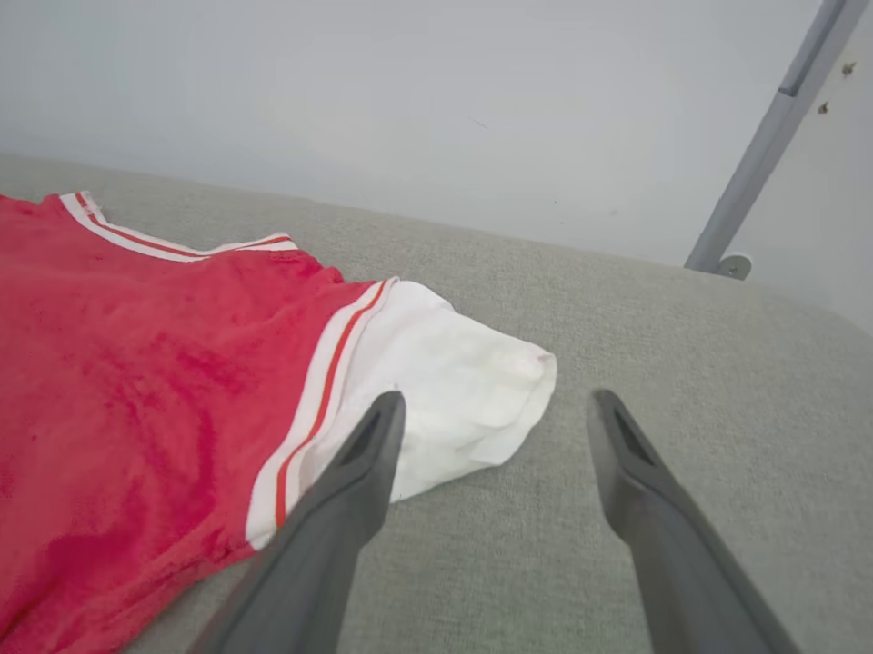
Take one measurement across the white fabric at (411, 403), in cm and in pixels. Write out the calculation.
Physical size ≈ 8.8 cm
Opposite edges: (347, 371), (512, 453)
Size in the image = √((512 - 347)² + (453 - 371)²) = 184 px
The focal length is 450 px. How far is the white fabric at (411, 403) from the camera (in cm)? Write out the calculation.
Depth = focal length · physical size / size in the image = 450 · 8.8 / 184 = 21.5 cm
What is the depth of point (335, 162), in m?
0.483
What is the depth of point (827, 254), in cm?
55.8
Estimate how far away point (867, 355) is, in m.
0.322
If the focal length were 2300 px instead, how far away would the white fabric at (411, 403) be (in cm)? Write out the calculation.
Depth = focal length · physical size / size in the image = 2300 · 8.8 / 184 = 110.0 cm
